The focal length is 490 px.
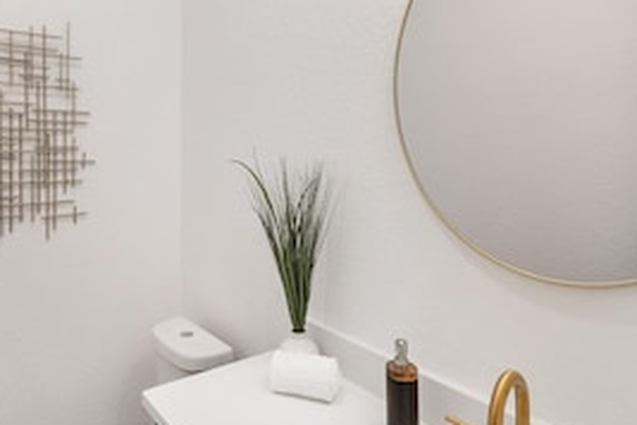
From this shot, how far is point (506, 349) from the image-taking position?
3.23 ft

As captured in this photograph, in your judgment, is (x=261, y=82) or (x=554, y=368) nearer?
(x=554, y=368)

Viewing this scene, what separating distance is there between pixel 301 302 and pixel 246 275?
38 cm

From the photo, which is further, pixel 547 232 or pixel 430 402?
pixel 430 402

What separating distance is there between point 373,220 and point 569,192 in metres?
0.41

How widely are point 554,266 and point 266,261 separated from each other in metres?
0.81

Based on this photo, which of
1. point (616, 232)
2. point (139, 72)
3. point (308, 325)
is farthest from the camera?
point (139, 72)

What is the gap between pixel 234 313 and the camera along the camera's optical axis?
164cm

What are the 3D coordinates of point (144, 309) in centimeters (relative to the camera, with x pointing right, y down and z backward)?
(-70, 36, -182)

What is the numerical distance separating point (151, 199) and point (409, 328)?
1117 mm

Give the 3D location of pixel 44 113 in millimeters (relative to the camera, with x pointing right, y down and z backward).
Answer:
(-950, -341, -1476)

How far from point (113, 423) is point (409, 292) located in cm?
131

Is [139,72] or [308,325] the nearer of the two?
[308,325]

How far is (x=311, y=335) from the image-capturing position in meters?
1.35

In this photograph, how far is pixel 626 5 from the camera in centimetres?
81

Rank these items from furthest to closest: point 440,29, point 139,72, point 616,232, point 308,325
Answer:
point 139,72 > point 308,325 > point 440,29 > point 616,232

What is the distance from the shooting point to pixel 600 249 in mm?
862

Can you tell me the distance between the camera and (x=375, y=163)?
1170mm

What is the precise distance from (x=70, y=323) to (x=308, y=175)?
1.03m

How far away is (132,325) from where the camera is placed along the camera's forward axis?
5.89 ft

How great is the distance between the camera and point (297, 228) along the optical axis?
1.29 m

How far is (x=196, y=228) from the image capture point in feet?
5.93

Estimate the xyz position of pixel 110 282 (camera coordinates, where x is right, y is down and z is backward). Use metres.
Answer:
(-0.80, 0.25, -1.72)
